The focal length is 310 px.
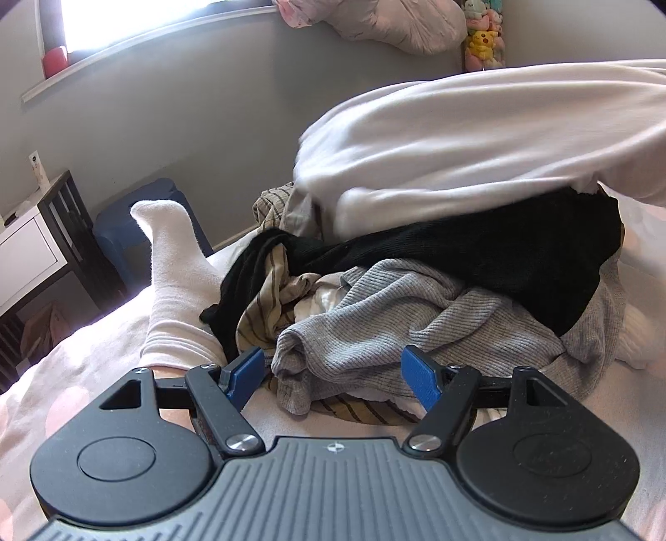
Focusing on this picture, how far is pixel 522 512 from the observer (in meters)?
0.035

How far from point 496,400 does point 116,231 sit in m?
0.769

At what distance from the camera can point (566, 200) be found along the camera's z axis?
194 millimetres

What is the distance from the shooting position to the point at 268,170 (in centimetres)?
112.8

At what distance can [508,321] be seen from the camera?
6.98 inches

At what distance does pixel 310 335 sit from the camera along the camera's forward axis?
184mm

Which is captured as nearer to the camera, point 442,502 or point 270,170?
point 442,502

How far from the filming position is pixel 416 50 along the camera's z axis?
1.132 metres

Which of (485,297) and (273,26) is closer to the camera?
(485,297)

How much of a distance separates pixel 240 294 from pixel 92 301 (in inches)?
22.97

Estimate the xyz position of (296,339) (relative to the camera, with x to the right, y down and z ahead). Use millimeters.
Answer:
(-24, 37, 186)

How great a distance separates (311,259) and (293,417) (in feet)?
0.427

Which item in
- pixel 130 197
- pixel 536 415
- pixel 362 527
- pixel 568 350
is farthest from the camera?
pixel 130 197

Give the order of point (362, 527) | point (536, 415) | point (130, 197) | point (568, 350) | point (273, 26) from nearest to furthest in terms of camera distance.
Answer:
point (362, 527), point (536, 415), point (568, 350), point (130, 197), point (273, 26)

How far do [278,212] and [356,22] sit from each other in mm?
1044

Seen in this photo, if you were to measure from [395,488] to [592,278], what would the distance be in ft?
0.735

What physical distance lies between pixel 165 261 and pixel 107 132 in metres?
0.825

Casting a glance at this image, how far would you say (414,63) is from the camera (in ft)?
4.164

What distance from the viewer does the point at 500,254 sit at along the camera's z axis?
0.189m

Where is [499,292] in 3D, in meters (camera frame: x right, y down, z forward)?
(0.105, 0.009, 0.182)

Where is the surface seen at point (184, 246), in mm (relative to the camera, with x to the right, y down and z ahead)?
(-147, -31, 277)

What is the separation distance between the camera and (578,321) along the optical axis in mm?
159

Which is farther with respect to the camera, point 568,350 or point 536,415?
point 568,350
